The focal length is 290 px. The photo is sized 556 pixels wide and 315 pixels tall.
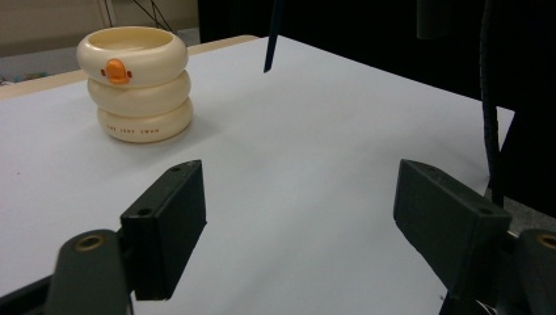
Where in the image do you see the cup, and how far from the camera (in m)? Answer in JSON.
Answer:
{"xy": [134, 85], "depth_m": 0.263}

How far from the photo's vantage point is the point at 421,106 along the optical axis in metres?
0.448

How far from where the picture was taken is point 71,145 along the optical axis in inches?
11.76

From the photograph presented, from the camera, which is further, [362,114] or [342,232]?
[362,114]

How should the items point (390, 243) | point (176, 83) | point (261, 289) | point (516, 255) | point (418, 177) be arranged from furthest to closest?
point (176, 83) → point (390, 243) → point (261, 289) → point (418, 177) → point (516, 255)

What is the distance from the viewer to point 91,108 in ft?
1.174

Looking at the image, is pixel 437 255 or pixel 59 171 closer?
pixel 437 255

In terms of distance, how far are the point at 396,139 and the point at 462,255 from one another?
0.319 m

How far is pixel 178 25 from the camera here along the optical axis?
5.316ft

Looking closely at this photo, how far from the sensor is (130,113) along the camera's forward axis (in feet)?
0.919

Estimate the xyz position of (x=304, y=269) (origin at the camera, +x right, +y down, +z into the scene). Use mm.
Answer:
(20, 84, 213)

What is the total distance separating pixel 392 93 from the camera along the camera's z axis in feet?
1.564

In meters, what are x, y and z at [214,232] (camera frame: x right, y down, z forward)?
(-0.051, 0.061, 0.230)

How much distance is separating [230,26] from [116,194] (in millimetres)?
1322

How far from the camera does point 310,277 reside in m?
0.208

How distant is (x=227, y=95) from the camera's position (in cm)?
42.0

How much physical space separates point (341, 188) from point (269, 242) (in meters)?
0.099

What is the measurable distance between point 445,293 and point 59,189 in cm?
32.8
